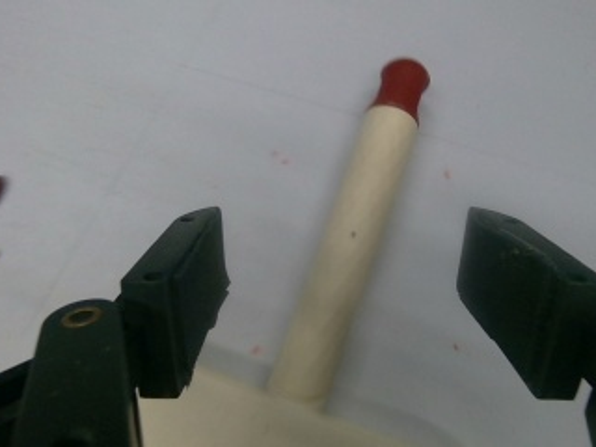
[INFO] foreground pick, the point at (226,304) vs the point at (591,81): point at (226,304)
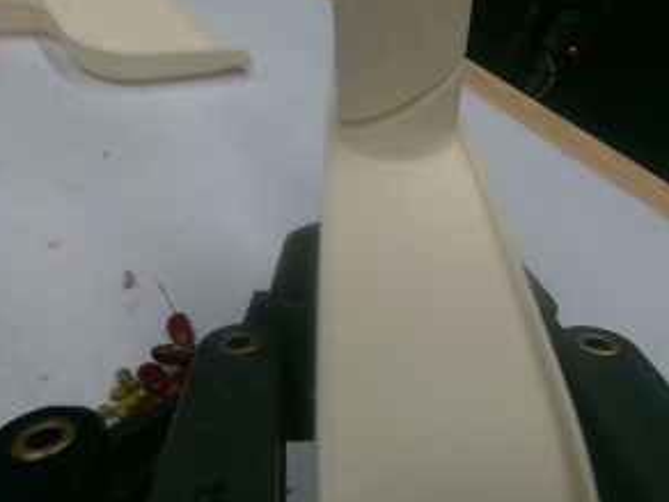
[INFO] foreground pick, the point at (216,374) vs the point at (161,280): point at (216,374)
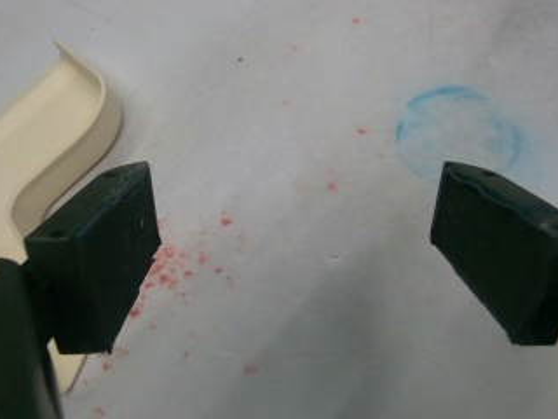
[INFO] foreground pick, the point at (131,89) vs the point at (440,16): point at (440,16)
